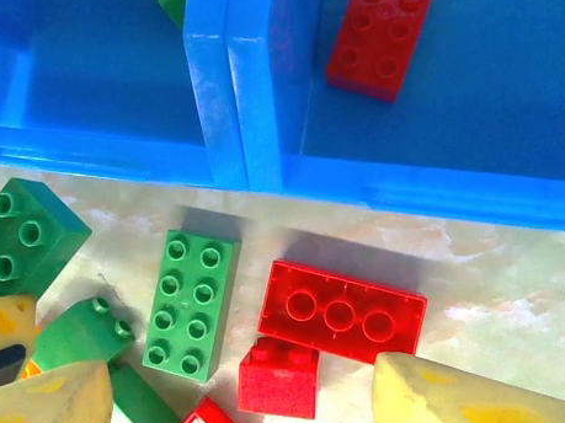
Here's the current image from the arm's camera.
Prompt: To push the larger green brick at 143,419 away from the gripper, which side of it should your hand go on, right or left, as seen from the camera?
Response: right

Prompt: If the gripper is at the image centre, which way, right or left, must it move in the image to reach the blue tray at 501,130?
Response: right

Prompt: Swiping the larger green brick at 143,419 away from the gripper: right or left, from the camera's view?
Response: left

